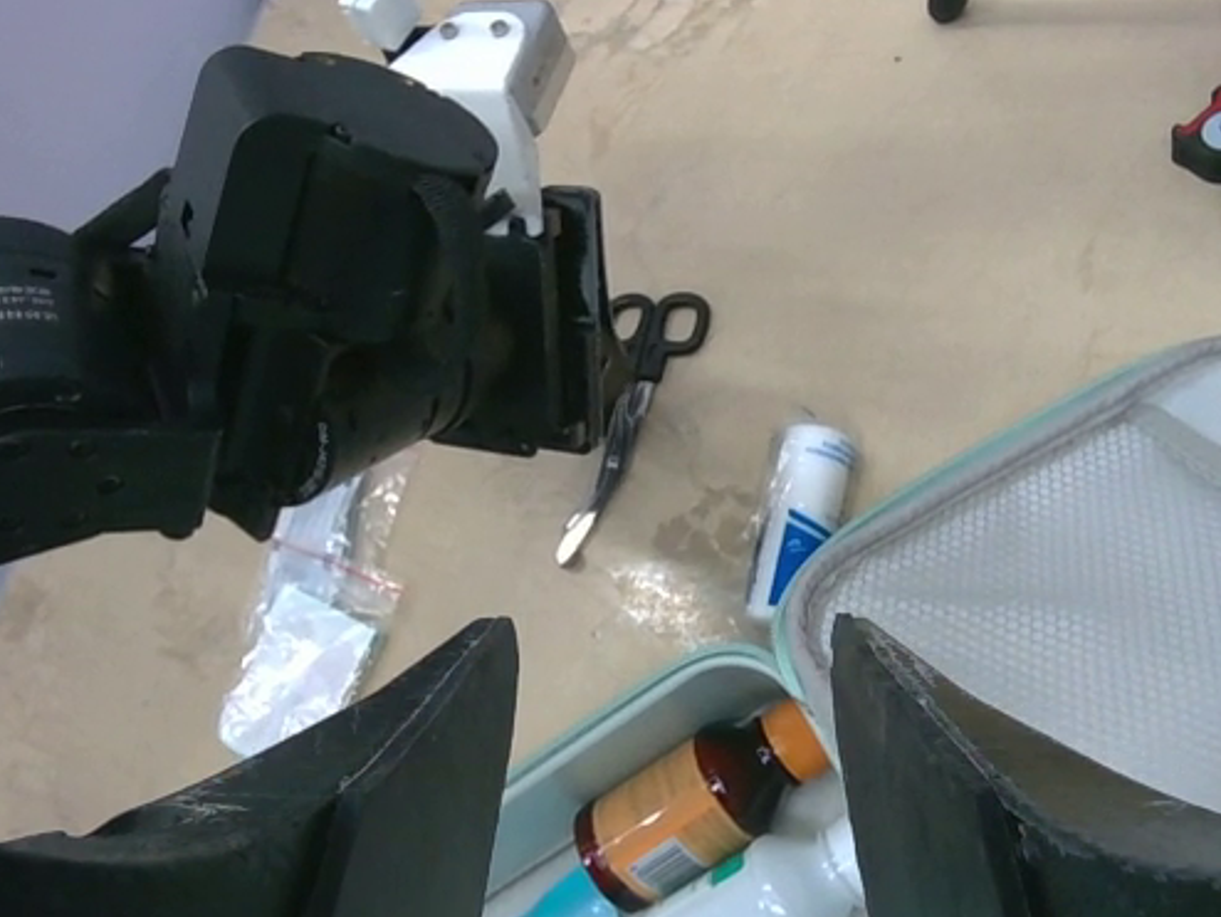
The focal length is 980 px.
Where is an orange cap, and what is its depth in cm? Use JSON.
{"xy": [787, 727], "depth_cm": 34.7}
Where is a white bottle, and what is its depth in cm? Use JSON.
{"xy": [769, 913], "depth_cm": 32.3}
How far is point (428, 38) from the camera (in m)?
0.318
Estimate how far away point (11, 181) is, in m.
0.683
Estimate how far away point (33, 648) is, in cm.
63.2
